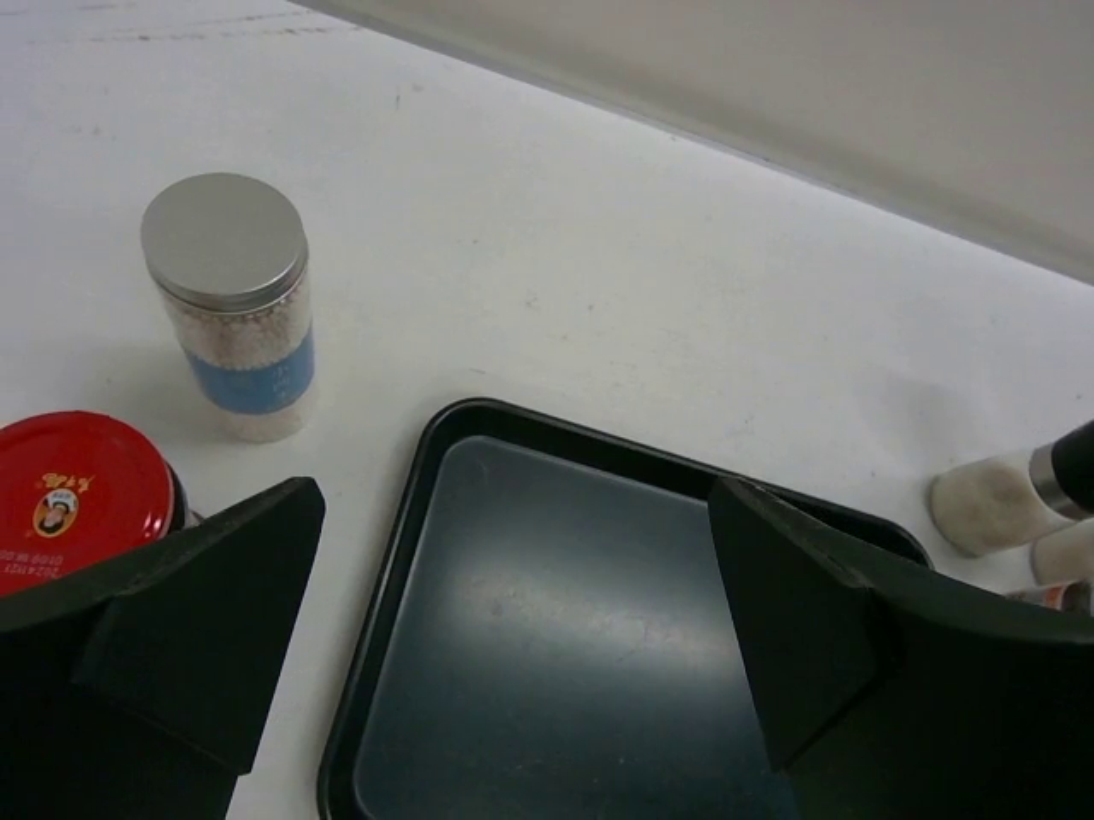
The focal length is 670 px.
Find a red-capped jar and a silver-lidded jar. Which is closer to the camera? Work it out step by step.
Red-capped jar: pixel (89, 491), depth: about 21.7 cm
Silver-lidded jar: pixel (223, 234), depth: about 25.1 cm
Comparison: 21.7 < 25.1
Closer to the camera: red-capped jar
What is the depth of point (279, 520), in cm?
12.8
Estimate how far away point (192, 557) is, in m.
0.097
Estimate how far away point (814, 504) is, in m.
0.423
